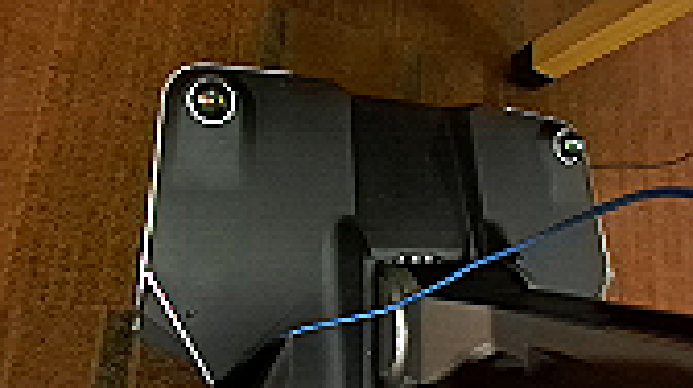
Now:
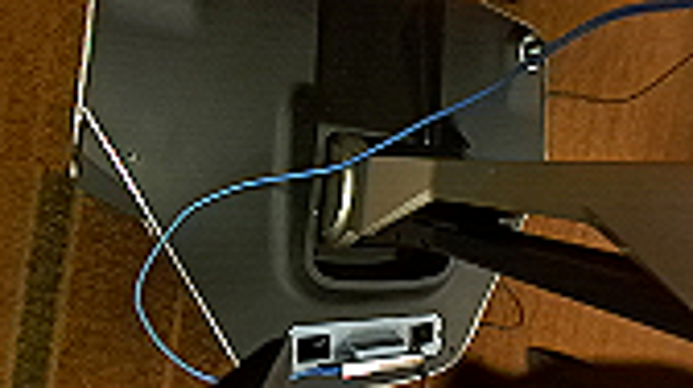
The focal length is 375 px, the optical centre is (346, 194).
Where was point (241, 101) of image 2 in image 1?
[287, 242]
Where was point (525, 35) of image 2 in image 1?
[557, 130]
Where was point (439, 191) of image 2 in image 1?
[499, 344]
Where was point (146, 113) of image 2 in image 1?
[201, 268]
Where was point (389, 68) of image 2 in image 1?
[425, 182]
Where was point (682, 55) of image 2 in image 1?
out of view
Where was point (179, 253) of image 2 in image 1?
out of view
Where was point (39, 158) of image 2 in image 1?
[104, 300]
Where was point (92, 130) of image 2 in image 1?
[154, 291]
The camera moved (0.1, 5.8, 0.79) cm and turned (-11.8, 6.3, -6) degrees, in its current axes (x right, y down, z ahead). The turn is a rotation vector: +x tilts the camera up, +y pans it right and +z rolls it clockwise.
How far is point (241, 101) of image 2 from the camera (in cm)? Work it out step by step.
In image 1: (287, 242)
Lens distortion: small
With the camera's turn undone = (287, 242) rotated by (11.8, -6.3, 6) degrees = (243, 156)
Parallax in y = 156 - 101 = 55 px
Pixels from centre = 156 - 194 = -38 px
Depth = (focal length · move down - pixels from centre · move ahead) / parallax = (375 · 5.8 - (-38) · 0.79) / 55 = (2175 - (-30.02)) / 55 = 2205.02 / 55 = 40.1 cm
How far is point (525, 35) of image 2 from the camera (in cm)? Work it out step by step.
In image 1: (557, 130)
Lens distortion: small
With the camera's turn undone = (557, 130) rotated by (11.8, -6.3, 6) degrees = (524, 73)
Parallax in y = 73 - 35 = 38 px
Pixels from centre = 73 - 194 = -121 px
Depth = (focal length · move down - pixels from centre · move ahead) / parallax = (375 · 5.8 - (-121) · 0.79) / 38 = (2175 - (-95.59)) / 38 = 2270.59 / 38 = 59.8 cm
